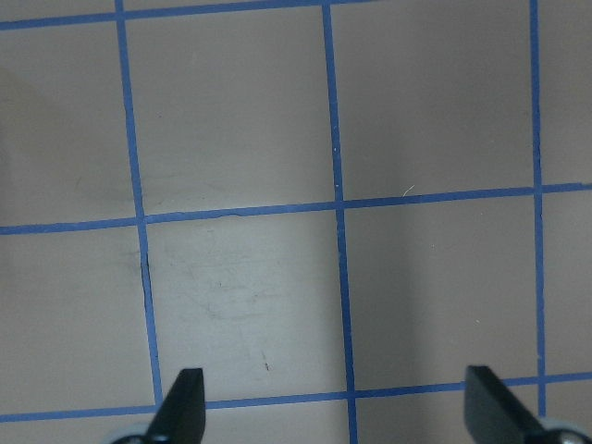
| the spot at pixel <1, 117> observed depth (millimeters) | 507 |
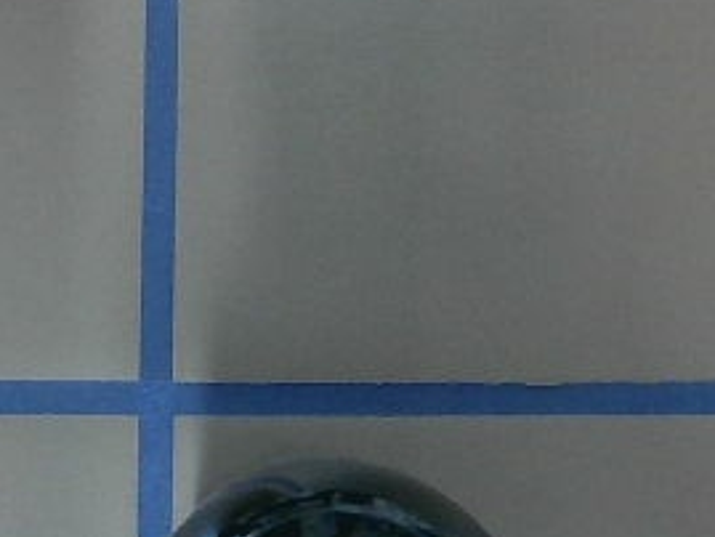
| the spot at pixel <519, 445> observed depth (millimeters) | 365 |
